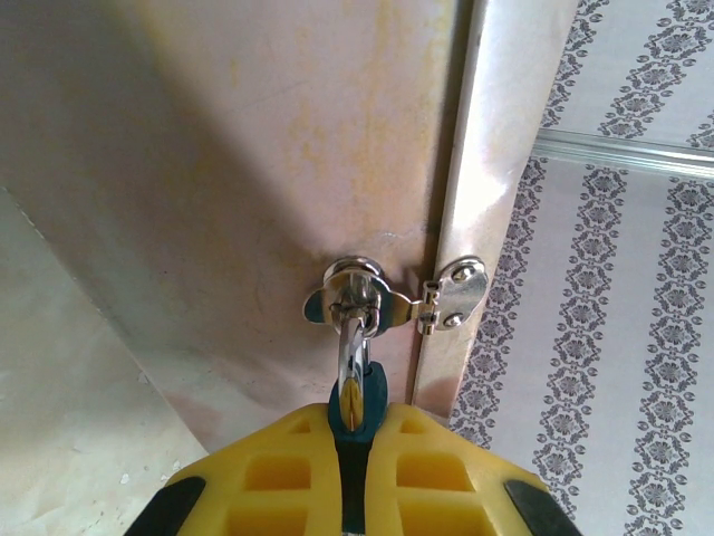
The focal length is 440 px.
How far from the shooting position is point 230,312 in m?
0.106

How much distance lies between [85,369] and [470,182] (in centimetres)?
18.6

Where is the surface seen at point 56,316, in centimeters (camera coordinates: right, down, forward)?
(-11.3, 1.7, 16.7)

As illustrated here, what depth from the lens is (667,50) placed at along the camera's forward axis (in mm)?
581

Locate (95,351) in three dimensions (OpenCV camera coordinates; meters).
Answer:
(-0.111, 0.035, 0.190)

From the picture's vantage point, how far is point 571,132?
2.544 feet

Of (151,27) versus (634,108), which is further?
(634,108)

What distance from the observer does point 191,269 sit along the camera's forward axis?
9.9cm

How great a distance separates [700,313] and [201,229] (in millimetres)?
831

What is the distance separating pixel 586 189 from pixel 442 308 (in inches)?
31.83

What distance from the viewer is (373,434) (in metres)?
0.077

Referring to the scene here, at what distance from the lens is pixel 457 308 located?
3.55 inches

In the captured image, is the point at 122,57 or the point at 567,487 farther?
the point at 567,487

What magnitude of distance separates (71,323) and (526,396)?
2.222ft

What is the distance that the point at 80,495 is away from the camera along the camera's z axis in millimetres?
200

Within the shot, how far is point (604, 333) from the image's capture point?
0.700 m

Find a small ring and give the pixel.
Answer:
(354,331)

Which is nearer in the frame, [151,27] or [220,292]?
[151,27]
